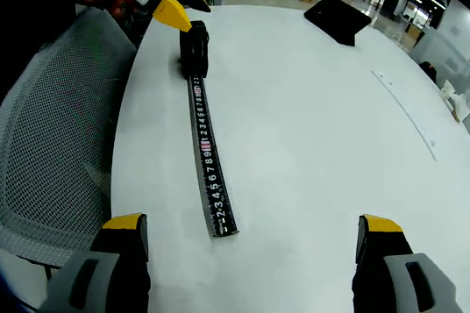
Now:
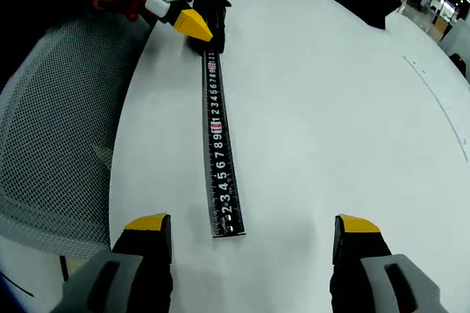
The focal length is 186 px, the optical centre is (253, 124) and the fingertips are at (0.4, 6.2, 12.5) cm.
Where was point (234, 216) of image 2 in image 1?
[227, 218]
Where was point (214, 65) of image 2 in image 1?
[199, 89]
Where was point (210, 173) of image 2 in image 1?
[204, 184]
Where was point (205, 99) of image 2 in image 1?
[194, 121]
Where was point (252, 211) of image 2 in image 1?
[242, 214]
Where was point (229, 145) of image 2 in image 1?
[218, 161]
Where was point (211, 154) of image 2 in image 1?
[204, 169]
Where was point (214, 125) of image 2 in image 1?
[204, 144]
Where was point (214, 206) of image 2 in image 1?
[210, 212]
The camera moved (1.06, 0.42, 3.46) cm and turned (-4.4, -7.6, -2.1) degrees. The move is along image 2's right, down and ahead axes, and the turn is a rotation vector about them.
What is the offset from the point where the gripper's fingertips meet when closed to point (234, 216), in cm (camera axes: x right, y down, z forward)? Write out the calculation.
In image 1: (227, 218)
Lens distortion: too large to triangulate
Depth ≈ 13.4 cm
Right of the camera ≈ -1.5 cm
Down from the camera ≈ 7.2 cm
From the fingertips = (right, down, depth) − fingertips = (-1.5, 7.2, 13.4) − (0.4, 6.2, 12.5) = (-1.9, 1.0, 0.9) cm
Would closing now pinch that exact spot? maybe
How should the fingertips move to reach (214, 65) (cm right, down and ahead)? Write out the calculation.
In image 1: (199, 89)
Lens distortion: small
Corrected for the turn = (199, 89) rotated by (4.4, 7.6, 2.1) degrees = (226, 74)
Shift in x = 226 − 214 = 12 px
Pixels from centre = 226 − 253 = -27 px
Depth = (focal length × move right − pixels from centre × move ahead) ÷ shift = (186 × 1.06 − (-27) × 3.46) ÷ 12 = (197.16 − (-93.42)) ÷ 12 = 290.58 ÷ 12 = 24.2 cm
Right of the camera ≈ -5.3 cm
Down from the camera ≈ -8.2 cm
From the fingertips = (right, down, depth) − fingertips = (-5.3, -8.2, 24.2) − (0.4, 6.2, 12.5) = (-5.7, -14.4, 11.7) cm
Would closing now pinch that exact spot? no
